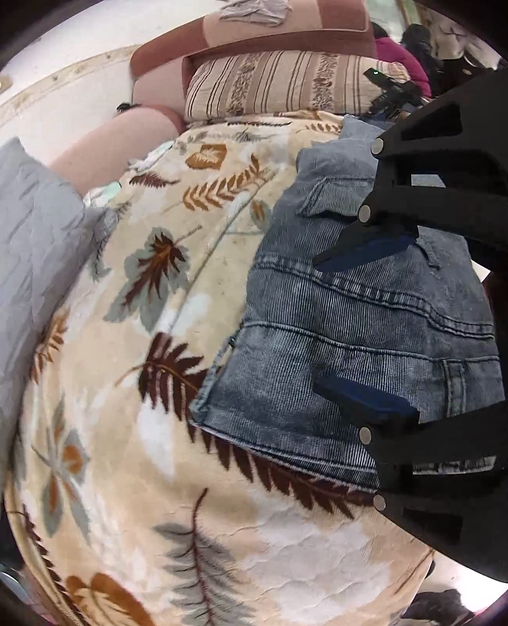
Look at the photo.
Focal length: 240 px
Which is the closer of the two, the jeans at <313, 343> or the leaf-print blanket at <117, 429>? The jeans.
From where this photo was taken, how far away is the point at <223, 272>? Approx. 22.3 cm.
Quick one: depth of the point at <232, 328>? Approx. 18.9 cm.
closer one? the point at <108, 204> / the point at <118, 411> The point at <118, 411>.
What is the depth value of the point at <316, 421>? Approx. 12.0 cm.
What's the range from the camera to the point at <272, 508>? Approx. 11.5 cm.
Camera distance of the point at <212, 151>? Approx. 41.7 cm.
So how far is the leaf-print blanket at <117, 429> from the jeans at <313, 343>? Approx. 16.7 cm.
